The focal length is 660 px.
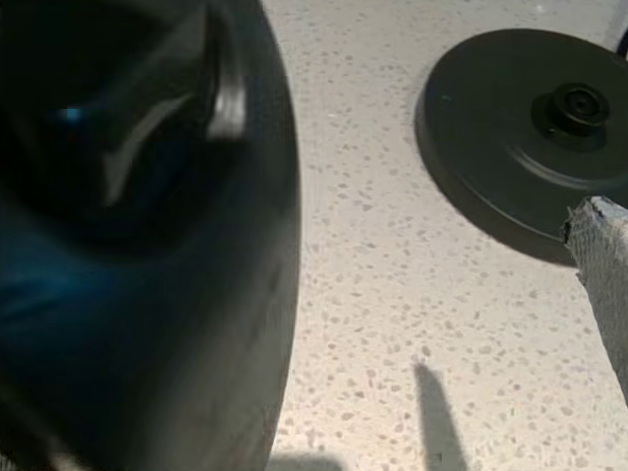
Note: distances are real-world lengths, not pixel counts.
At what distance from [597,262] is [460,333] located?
0.163 meters

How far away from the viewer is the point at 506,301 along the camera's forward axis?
28.9 cm

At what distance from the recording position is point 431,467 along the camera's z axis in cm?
24.2

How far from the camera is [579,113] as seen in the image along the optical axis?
1.046 feet

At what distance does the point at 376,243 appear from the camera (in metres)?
0.293

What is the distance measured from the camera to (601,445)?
261 mm

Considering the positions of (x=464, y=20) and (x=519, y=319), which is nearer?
(x=519, y=319)

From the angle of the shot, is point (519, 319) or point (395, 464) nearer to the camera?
point (395, 464)

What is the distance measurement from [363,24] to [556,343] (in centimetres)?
20.1

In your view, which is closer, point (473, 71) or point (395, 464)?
point (395, 464)

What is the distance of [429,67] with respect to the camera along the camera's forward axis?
36.5 centimetres

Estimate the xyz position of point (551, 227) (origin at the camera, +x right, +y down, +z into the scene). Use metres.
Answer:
(0.104, -0.003, 0.298)

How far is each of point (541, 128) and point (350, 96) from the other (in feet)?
0.309

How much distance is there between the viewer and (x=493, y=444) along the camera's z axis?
252 mm

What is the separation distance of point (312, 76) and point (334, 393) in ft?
0.558

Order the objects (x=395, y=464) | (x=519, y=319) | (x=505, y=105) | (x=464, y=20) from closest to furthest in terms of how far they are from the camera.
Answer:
(x=395, y=464) → (x=519, y=319) → (x=505, y=105) → (x=464, y=20)

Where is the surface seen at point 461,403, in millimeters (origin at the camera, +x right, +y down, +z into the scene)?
(57, 66, 259)

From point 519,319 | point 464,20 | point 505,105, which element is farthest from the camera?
point 464,20

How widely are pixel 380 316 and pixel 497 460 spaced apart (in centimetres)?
7.0

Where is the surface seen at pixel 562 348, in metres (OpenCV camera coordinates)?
(0.104, 0.048, 0.282)

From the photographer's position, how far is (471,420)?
0.839 feet

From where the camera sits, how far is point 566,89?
0.327 m

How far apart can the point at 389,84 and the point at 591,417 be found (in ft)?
0.615
